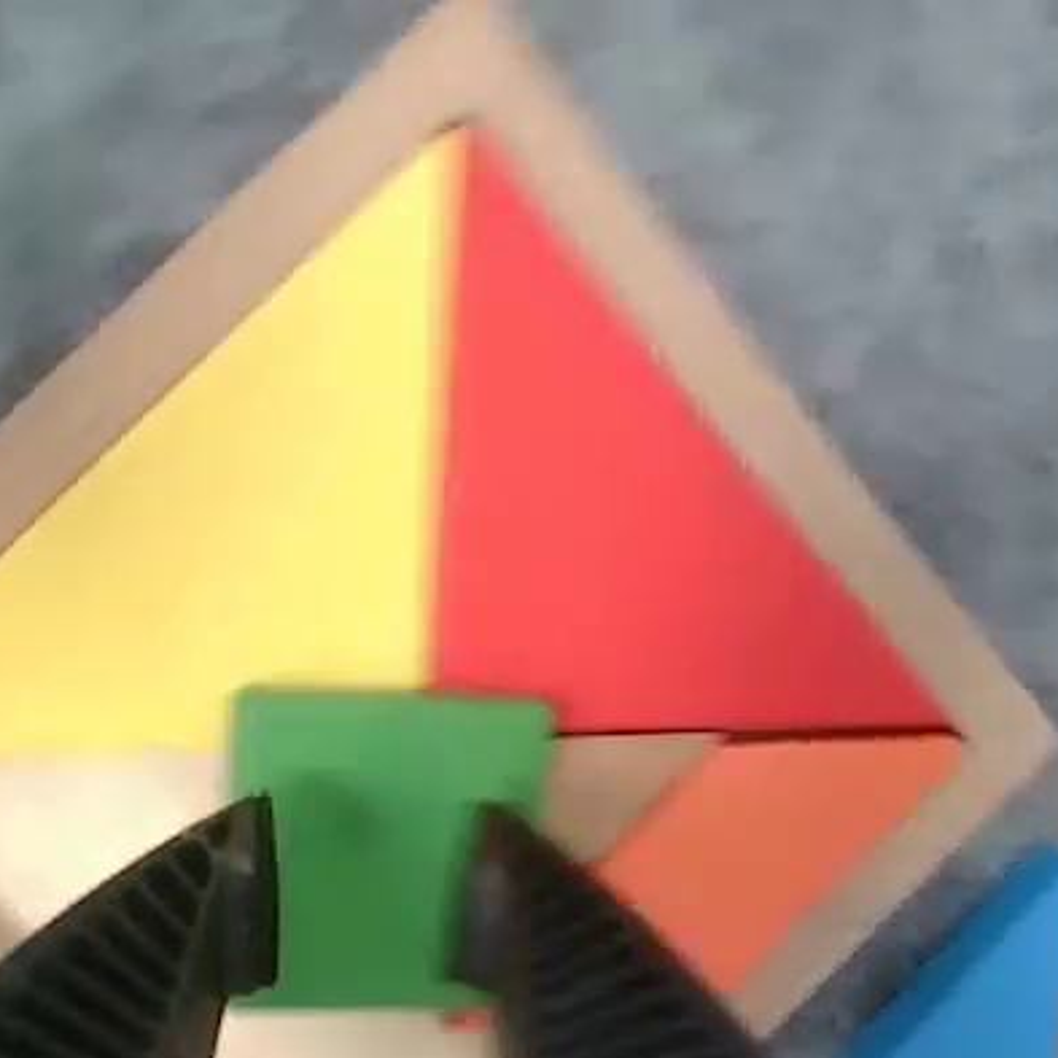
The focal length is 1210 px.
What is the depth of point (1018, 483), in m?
0.163
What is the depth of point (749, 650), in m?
0.148
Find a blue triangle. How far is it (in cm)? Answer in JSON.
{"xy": [978, 997], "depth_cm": 16.3}
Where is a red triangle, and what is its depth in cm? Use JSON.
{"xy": [628, 537], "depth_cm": 14.3}
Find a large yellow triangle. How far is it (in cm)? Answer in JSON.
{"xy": [222, 563], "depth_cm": 13.7}
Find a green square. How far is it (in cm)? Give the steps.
Position in the image: (386, 771)
Edges: (391, 690), (391, 1008)
Size in pixels = 1008 - 690 = 318 px
Real size ≈ 3.6 cm
Depth = focal length · real size / size in pixels = 1210 · 3.6 / 318 = 13.7 cm
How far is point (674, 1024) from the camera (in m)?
0.094
